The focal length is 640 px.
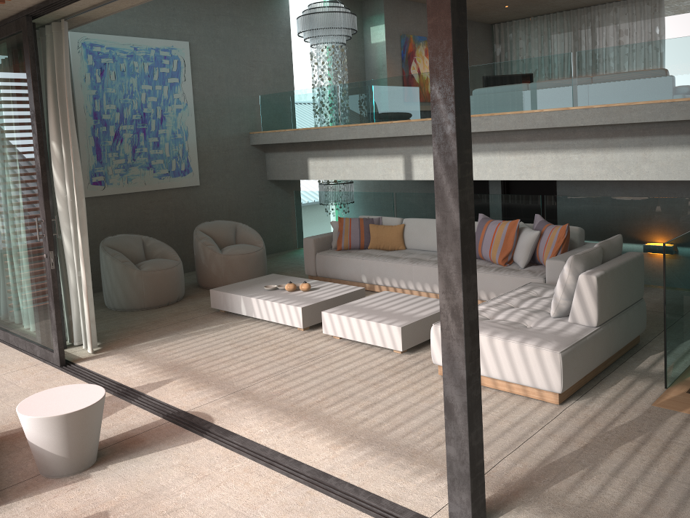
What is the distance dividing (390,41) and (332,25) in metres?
1.82

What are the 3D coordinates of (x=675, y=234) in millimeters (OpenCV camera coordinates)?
(3447, -258, 6730)

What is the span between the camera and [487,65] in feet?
23.5

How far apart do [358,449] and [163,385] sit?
6.14 ft

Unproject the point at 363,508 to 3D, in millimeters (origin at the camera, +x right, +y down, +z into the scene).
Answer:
(87, 1192, 3222)

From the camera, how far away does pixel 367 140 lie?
8666 millimetres

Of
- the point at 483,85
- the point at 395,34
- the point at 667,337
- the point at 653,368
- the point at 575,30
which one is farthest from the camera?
the point at 575,30

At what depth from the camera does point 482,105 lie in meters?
7.30

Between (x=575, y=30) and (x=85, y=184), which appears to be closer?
(x=85, y=184)

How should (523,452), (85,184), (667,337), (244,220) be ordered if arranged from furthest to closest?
(244,220), (85,184), (667,337), (523,452)

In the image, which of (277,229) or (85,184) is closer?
(85,184)

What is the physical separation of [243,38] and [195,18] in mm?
893

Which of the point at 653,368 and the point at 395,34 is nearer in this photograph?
the point at 653,368

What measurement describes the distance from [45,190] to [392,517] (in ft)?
12.6

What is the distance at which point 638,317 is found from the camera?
507cm

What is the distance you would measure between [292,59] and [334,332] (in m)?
6.11

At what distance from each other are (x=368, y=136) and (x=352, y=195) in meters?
1.59

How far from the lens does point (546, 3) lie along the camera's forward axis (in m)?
12.7

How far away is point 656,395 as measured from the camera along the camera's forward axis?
430 centimetres

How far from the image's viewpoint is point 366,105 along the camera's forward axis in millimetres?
8460

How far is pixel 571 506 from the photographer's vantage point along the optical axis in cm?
314

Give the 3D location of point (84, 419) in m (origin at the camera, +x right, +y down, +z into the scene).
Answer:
(-1.45, 0.89, 3.68)

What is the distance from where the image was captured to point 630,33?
12.8m
